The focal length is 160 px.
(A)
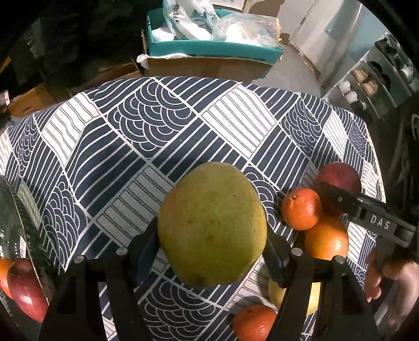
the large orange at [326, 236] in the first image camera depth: 121 millimetres
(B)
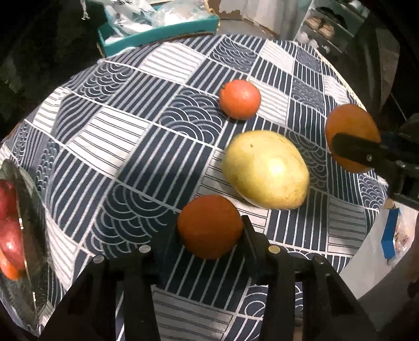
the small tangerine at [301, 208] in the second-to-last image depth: 135 millimetres
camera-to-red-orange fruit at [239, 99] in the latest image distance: 147 millimetres
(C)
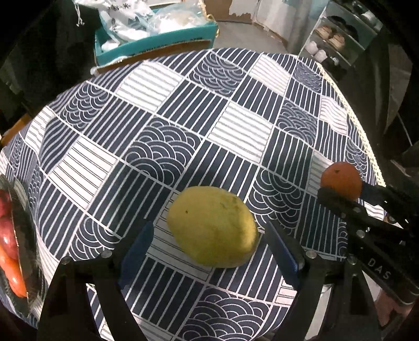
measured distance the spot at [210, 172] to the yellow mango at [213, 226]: 82 millimetres
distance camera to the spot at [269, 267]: 140 millimetres
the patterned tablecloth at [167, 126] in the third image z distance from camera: 184 millimetres
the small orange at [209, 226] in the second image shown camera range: 89 millimetres
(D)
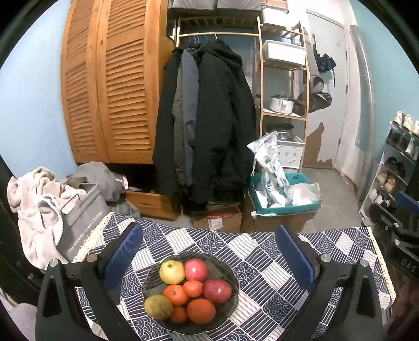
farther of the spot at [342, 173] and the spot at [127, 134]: The spot at [342, 173]
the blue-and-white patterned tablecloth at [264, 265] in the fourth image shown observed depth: 388 millimetres
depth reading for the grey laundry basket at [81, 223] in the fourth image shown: 427 millimetres
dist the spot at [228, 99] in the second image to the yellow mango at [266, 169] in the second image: 91 millimetres
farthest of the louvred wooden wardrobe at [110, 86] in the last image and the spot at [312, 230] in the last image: The spot at [312, 230] in the last image
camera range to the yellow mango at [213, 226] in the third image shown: 104 millimetres
